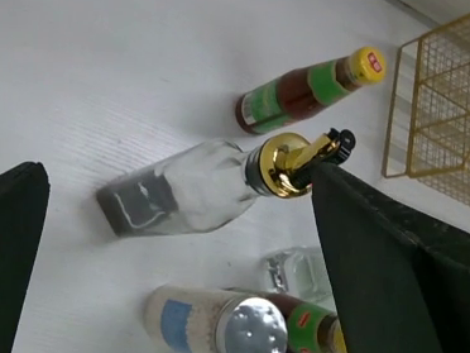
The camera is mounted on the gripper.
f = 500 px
How much further along its pointing direction must the tool tip go to reach the level of the bottle at x=302, y=92 (centimeters)? A rough figure will do. Tell me briefly. -> 24cm or so.
How far in the gripper's pointing direction does the yellow cap at x=367, y=62 lie beyond the fingertips (centimeters)? A rough figure will do. Tell me briefly. -> The yellow cap at x=367, y=62: 22cm.
Which way is the bottle at x=302, y=92, left or right of the gripper jaws? Tell me briefly. -> Right!
